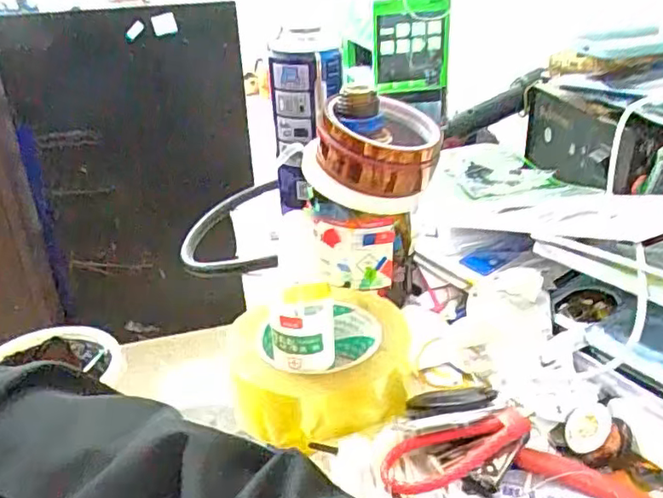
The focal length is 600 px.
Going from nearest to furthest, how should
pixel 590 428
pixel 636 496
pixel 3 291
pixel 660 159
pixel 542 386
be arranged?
pixel 636 496 → pixel 590 428 → pixel 542 386 → pixel 660 159 → pixel 3 291

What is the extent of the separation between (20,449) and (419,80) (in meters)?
2.199

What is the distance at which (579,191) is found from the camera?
0.554m

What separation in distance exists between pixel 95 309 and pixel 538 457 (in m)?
0.464

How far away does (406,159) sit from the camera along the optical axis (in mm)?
433

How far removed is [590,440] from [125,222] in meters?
0.433

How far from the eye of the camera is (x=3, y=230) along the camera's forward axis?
570mm

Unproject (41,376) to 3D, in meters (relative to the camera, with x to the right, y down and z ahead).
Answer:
(-0.138, 0.061, 0.286)

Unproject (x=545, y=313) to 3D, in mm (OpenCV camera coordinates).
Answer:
(153, 46, 430)

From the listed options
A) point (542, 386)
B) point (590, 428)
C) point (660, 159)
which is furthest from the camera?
point (660, 159)

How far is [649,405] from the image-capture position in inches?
13.96

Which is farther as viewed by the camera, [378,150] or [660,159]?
[660,159]

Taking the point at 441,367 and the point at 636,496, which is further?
the point at 441,367

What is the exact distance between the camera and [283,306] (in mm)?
356

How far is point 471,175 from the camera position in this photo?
2.171 ft

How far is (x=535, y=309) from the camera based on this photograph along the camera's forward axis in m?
0.435

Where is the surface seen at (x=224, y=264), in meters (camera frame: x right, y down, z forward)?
(-0.104, 0.015, 0.585)

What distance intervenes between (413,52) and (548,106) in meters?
1.659

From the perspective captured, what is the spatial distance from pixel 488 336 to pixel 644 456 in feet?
0.430

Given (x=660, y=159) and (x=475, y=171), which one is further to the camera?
(x=475, y=171)

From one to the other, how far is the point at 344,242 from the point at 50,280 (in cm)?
32.9

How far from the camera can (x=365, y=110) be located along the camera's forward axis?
1.497 feet

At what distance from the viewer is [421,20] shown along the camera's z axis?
2.192m
